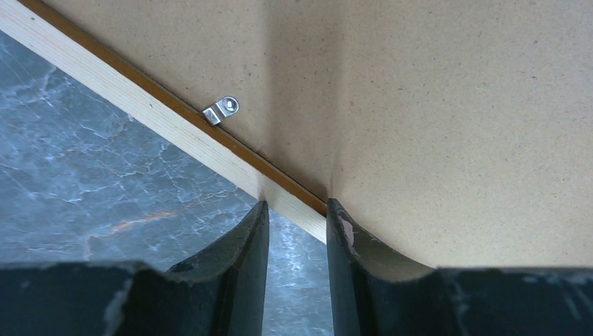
As seen in the photo, which lies farther from the camera: pixel (432, 138) or pixel (22, 223)?
pixel (22, 223)
Estimate how far from the lens pixel (529, 43) is. Give it in cm. Leave out the unit.
11.1
What depth does the camera see pixel (98, 237) at? Give it in cm. Leave out the unit.
20.4
